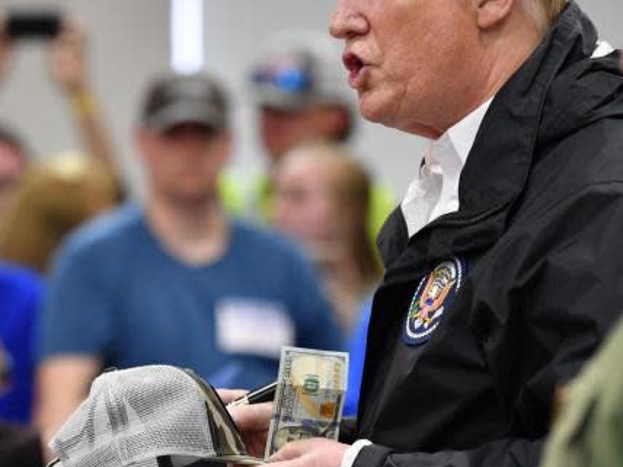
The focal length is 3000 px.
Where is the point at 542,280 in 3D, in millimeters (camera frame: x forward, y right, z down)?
(3131, 240, 48)

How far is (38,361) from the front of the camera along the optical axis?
745 centimetres

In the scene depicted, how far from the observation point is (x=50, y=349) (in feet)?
23.3

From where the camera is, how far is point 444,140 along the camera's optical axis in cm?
353

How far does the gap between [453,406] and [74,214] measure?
5779mm

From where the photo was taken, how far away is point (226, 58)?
1259 centimetres

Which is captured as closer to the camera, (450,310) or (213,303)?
(450,310)

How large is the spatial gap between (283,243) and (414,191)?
154 inches

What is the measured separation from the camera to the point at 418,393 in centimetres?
331

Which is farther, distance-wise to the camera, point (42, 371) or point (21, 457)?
point (42, 371)

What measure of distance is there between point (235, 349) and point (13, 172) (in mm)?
3325

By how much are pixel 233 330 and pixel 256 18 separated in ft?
17.9

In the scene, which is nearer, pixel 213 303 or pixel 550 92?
pixel 550 92

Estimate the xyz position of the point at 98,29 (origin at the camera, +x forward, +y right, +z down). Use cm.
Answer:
(1262, -90, -86)

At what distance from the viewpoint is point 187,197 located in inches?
295

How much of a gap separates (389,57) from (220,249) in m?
4.03

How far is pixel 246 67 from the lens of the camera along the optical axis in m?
12.5

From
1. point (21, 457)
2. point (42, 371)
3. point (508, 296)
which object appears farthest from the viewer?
point (42, 371)

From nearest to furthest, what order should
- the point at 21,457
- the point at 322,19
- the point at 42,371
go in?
1. the point at 21,457
2. the point at 42,371
3. the point at 322,19

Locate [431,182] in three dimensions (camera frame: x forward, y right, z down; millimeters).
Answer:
(3628, 145, -61)

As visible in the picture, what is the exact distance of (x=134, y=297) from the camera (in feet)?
23.7

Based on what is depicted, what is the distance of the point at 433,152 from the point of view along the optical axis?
3570 mm

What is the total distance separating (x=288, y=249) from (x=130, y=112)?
5095 mm
